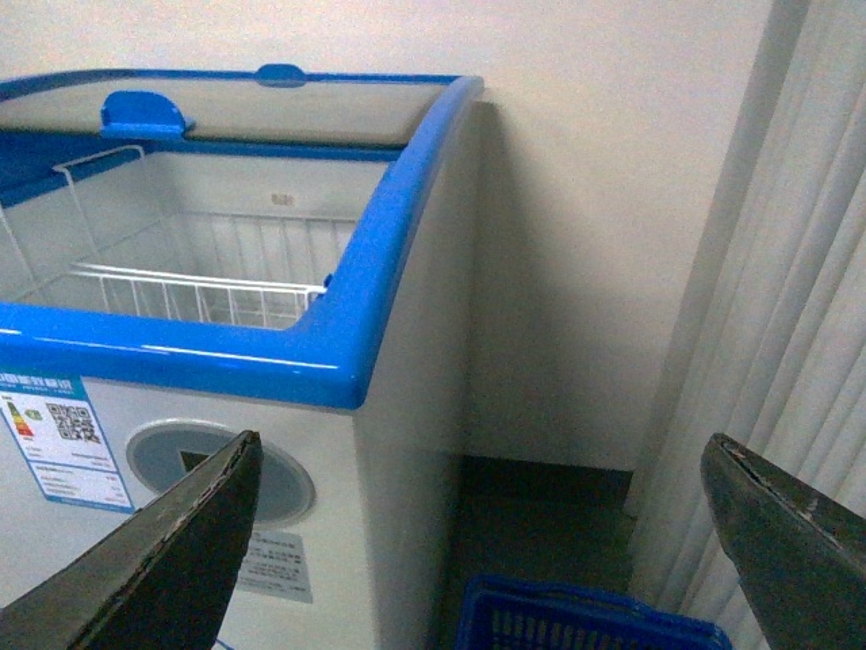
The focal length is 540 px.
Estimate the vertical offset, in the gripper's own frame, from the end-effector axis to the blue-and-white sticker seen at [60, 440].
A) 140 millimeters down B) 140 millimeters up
A) 140 millimeters down
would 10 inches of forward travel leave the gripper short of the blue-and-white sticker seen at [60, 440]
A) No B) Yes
A) No
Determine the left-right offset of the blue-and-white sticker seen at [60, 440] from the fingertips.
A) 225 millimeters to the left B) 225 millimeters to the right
A) 225 millimeters to the left
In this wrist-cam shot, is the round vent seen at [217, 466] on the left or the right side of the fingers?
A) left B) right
A) left
